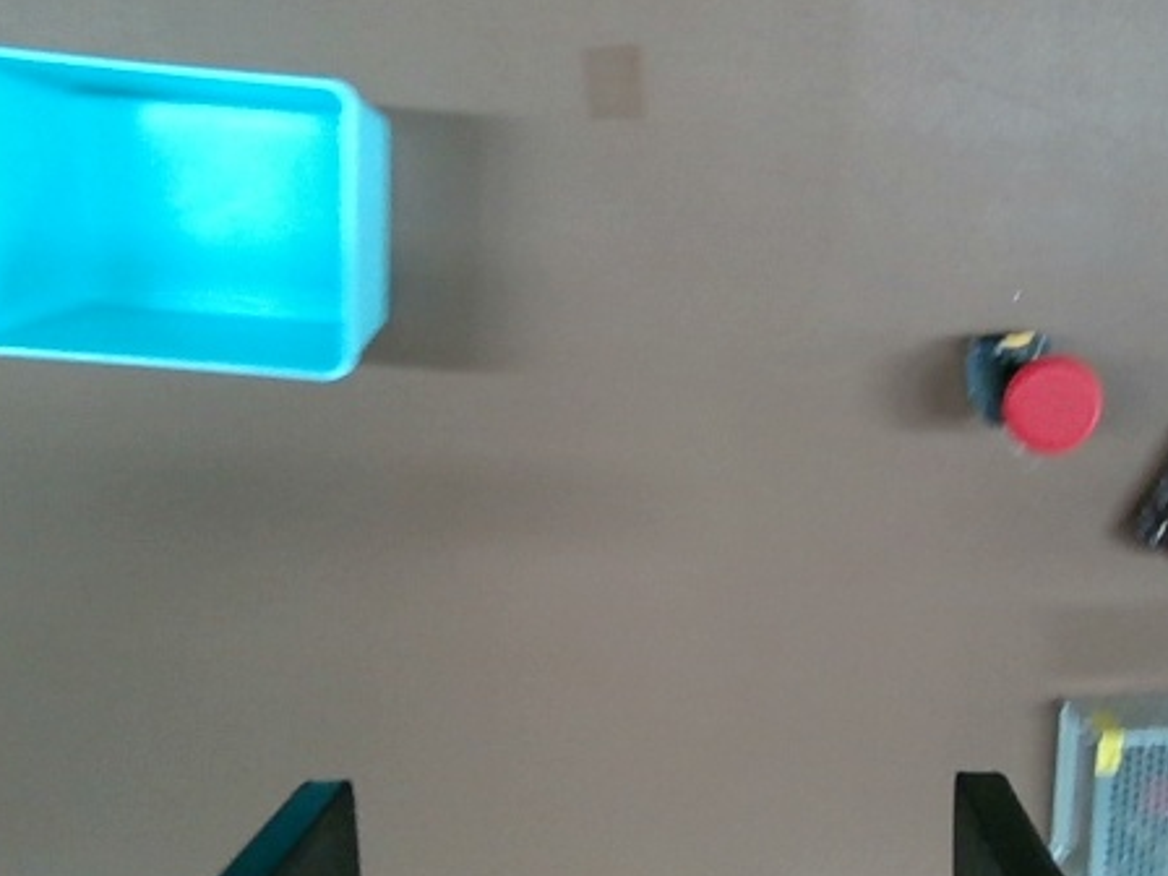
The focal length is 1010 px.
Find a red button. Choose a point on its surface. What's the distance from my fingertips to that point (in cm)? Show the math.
Where the fingertips would meet: pixel (661, 800), depth ≈ 16.4 cm
Red button: pixel (1057, 394), depth ≈ 38.8 cm
Ahead = object depth - fingertip depth = 38.8 - 16.4 = 22.4 cm
Right of the fingertips ≈ 13.8 cm
Down from the fingertips ≈ -7.1 cm
Distance = √(ahead² + right² + down²) = √(22.4² + 13.8² + (-7.1)²) = 27.3 cm
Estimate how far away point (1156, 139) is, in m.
0.441
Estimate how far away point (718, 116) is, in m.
0.428
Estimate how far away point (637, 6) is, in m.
0.415
